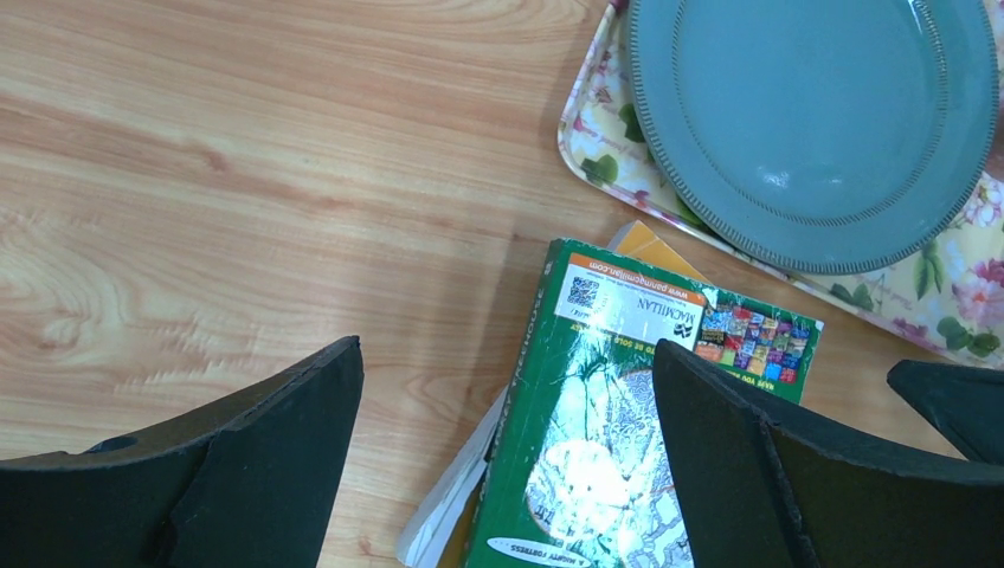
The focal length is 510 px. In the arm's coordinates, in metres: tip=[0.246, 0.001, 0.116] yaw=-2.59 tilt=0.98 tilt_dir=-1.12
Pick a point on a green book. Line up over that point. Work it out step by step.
Green book: pixel (577, 509)
Going straight down, the gripper lands at: (473, 341)
Gap right in the picture ~ 0.043 m
Gap up in the picture ~ -0.072 m
Picture right, in the arm's axes = (cos(yaw), sin(yaw)) = (cos(-2.59), sin(-2.59)) = (-0.852, -0.524)
Picture up, in the arm's axes = (-sin(yaw), cos(yaw)) = (0.524, -0.852)
Move = gap right * picture right + gap up * picture up = 0.043 * (-0.852, -0.524) + (-0.072) * (0.524, -0.852) = (-0.074, 0.039) m
New position = tip + move = (0.246, 0.001) + (-0.074, 0.039) = (0.172, 0.040) m
Length of the move = sqrt((-0.074)**2 + 0.039**2) = 0.084 m
Lined up before moving (within 0.02 m)? 0.084 >= 0.02, so no
